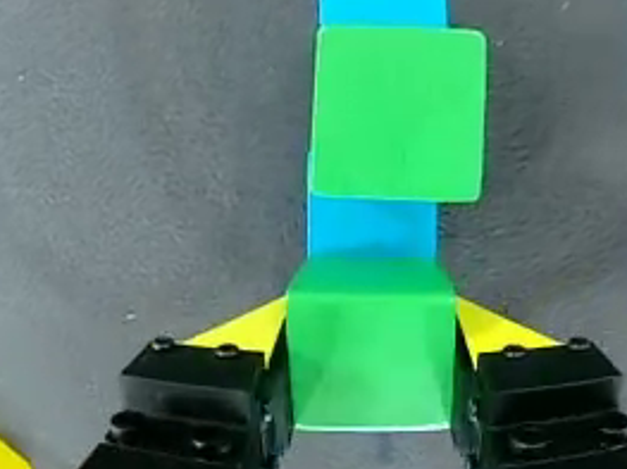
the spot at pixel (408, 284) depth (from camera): 9.4 centimeters.
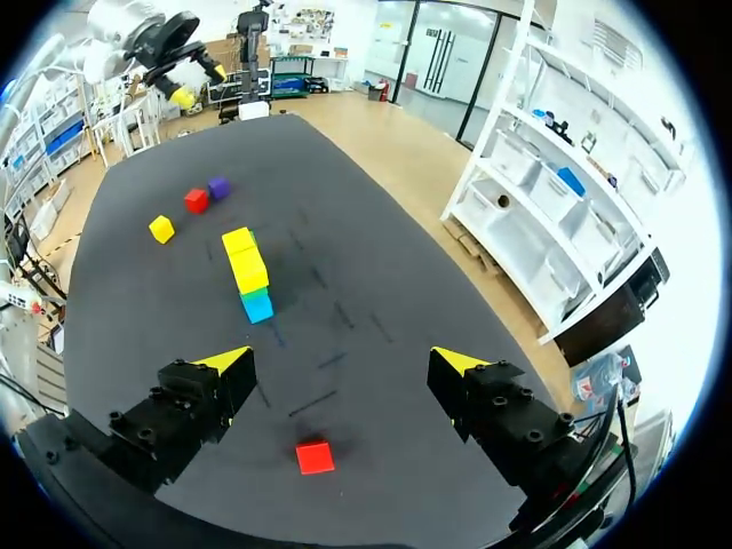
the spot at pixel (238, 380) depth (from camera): 9.0 centimeters.
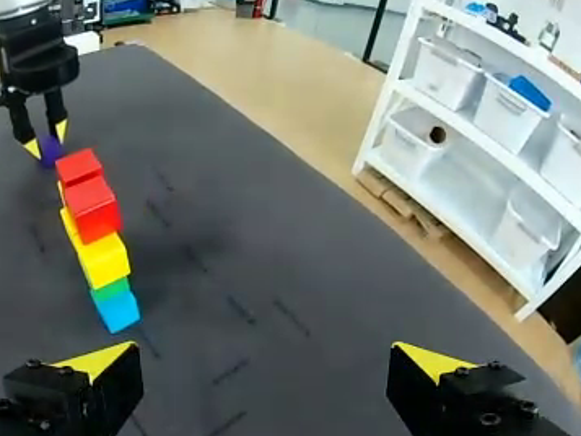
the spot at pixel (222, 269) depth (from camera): 32.1 centimeters.
